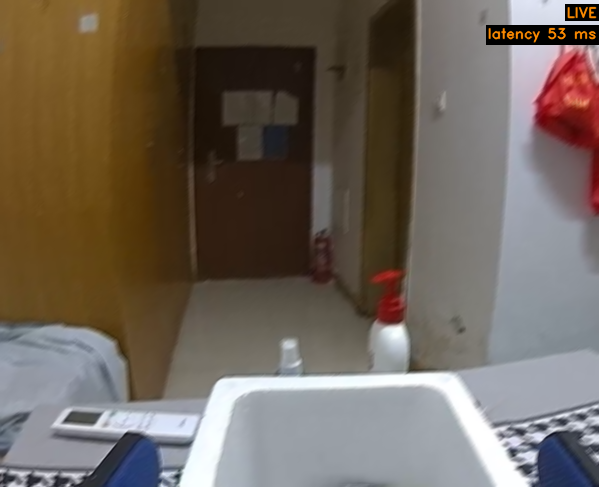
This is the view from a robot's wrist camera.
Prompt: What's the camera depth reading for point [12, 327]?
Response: 1.3 m

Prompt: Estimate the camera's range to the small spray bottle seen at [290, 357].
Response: 0.5 m

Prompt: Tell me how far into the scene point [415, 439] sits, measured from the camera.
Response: 0.3 m

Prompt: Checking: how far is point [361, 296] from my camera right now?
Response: 3.1 m

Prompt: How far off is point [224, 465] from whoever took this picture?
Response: 0.2 m

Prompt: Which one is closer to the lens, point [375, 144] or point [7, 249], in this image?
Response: point [7, 249]

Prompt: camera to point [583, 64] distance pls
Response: 1.3 m

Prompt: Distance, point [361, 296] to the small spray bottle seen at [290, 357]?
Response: 2.7 m

